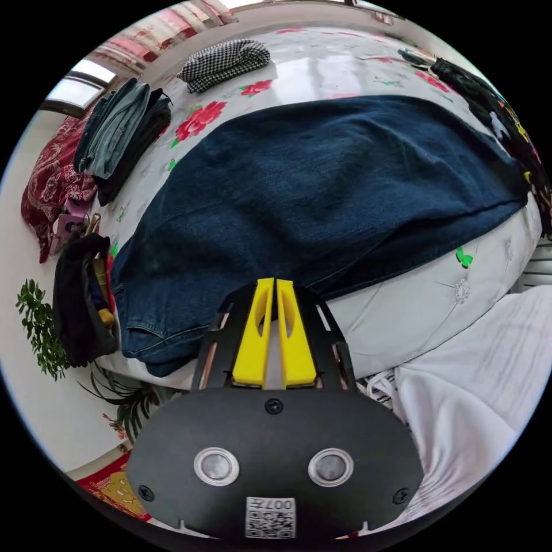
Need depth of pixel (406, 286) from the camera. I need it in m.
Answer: 0.175 m
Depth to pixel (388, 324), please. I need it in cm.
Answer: 18.2 cm
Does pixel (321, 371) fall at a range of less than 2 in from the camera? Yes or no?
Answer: no
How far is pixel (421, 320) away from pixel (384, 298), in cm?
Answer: 7.0 cm
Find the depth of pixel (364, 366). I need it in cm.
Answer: 19.3 cm
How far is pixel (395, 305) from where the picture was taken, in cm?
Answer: 18.0 cm
